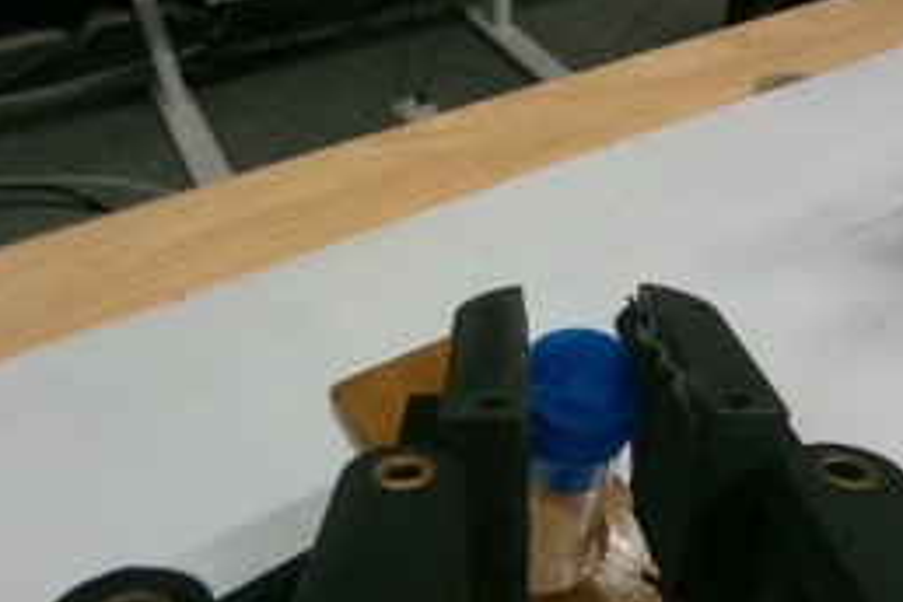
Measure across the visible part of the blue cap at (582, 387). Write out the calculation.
Real span ~ 1.9 cm
Edges: (580, 329), (587, 487)
Span in the image = sqrt((587 - 580)**2 + (487 - 329)**2) = 158 px
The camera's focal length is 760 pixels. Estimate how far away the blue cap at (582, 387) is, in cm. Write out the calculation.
Distance from the camera = focal length * real span / span in the image = 760 * 1.9 / 158 = 9.1 cm
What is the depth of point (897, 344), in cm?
27.2
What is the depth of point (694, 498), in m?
0.074
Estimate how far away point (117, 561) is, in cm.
21.0
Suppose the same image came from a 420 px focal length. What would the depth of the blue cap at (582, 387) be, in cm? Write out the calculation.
Distance from the camera = focal length * real span / span in the image = 420 * 1.9 / 158 = 5.1 cm
